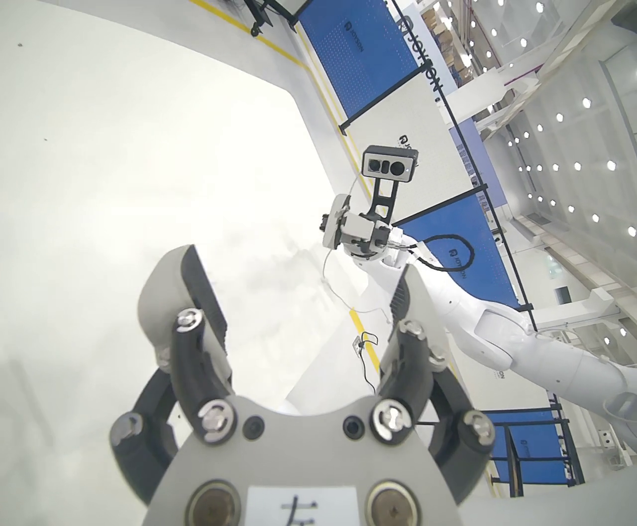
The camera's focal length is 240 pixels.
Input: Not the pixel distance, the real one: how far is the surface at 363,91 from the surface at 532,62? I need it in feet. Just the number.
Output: 11
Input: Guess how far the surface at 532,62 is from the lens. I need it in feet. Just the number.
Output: 12
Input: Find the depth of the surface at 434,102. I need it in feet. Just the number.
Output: 8
